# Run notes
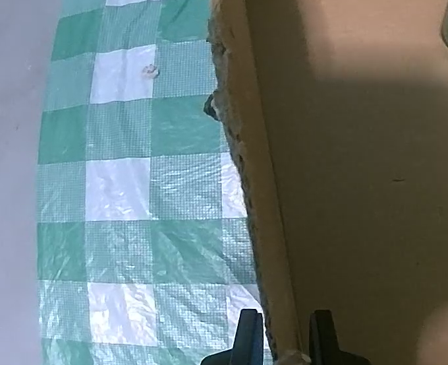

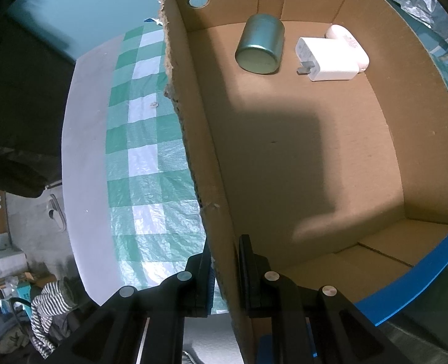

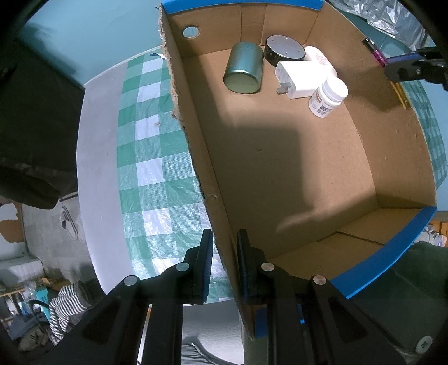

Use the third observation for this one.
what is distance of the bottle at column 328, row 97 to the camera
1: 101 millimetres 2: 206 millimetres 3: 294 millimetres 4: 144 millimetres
4
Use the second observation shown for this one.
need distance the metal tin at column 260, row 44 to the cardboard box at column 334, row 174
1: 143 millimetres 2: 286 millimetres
1
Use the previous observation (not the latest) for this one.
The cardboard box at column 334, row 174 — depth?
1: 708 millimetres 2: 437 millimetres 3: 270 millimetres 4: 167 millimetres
4
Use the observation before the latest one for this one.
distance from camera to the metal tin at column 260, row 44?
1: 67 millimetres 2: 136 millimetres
2
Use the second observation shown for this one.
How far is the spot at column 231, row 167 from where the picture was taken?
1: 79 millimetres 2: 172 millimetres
2
